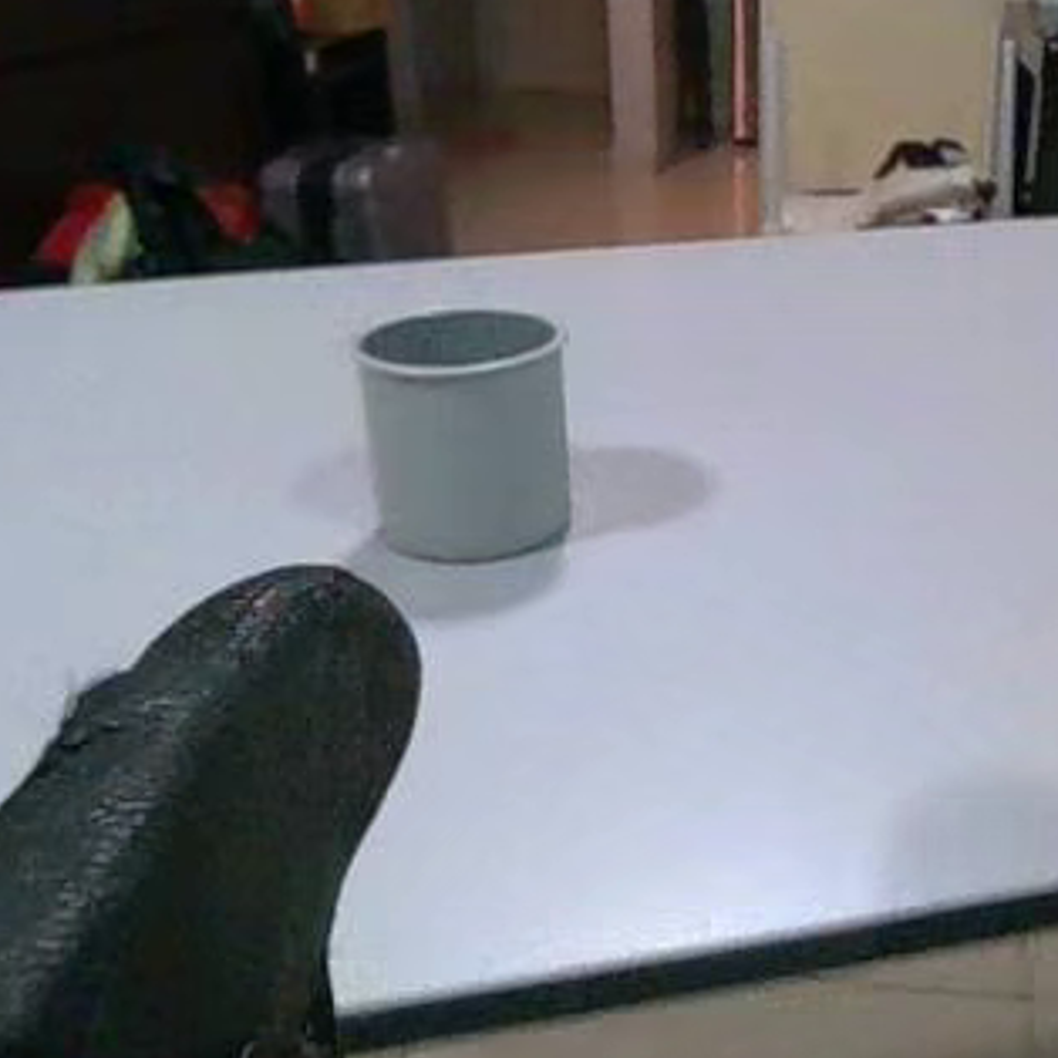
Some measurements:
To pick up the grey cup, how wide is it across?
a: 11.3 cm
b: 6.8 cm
b
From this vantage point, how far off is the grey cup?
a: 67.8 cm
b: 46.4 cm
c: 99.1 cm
b
